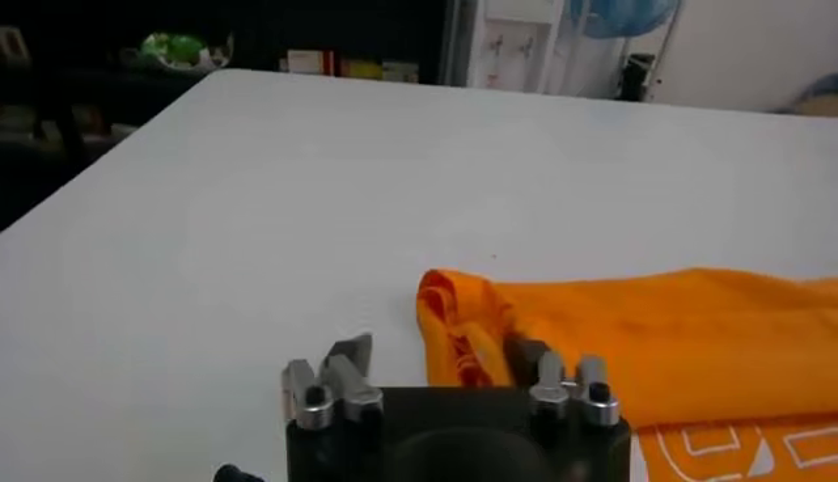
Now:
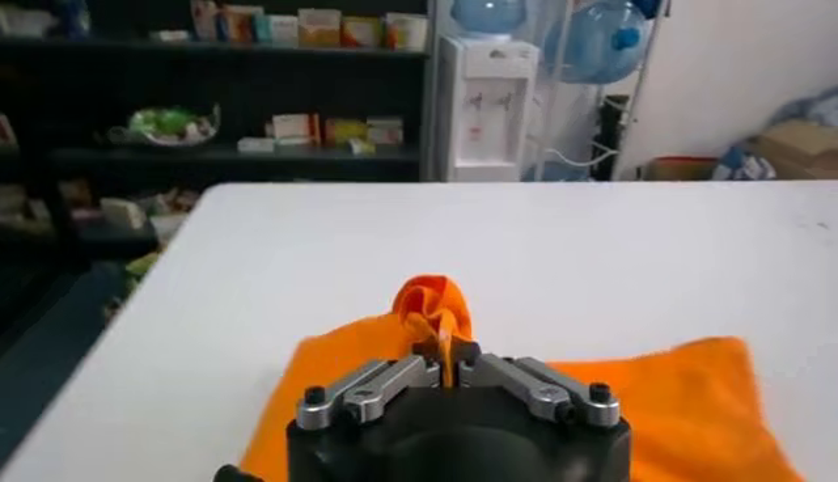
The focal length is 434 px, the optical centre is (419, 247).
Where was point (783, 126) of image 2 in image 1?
[815, 100]
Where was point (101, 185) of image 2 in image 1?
[112, 112]
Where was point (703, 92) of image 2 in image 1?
[734, 59]
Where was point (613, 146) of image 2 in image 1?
hidden
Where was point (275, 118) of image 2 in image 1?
[290, 53]
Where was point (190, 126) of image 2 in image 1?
[203, 52]
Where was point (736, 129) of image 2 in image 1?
[764, 101]
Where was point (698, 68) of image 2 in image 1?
[732, 32]
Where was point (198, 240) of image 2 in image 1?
[197, 107]
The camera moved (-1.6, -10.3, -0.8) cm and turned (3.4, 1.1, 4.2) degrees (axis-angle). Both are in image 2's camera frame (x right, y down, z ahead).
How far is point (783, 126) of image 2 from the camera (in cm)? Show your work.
Match in image 1: (815, 100)
Lens distortion: small
With the camera's turn undone = (815, 100) rotated by (-3.4, -1.1, -4.2) degrees = (782, 103)
Parallax in y = 103 - 126 = -23 px
Pixels from centre = 103 - 247 = -144 px
Depth = (focal length · move down - pixels from centre · move ahead) / parallax = (434 · (-10.3) - (-144) · (-0.8)) / (-23) = (-4470.2 - 115.2) / (-23) = -4585.4 / (-23) = 199.4 cm
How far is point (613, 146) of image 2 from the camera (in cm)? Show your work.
Match in image 1: hidden, so can't triangulate
Estimated depth ≈ 183.1 cm
